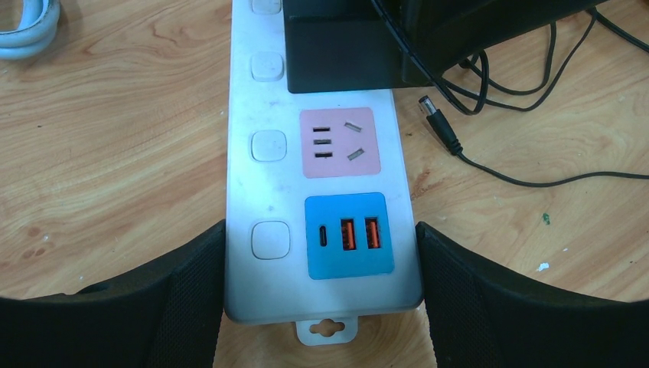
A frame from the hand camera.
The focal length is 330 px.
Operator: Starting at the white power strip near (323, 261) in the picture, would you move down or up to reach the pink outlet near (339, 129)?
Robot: Up
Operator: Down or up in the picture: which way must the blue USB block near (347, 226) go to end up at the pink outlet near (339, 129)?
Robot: Up
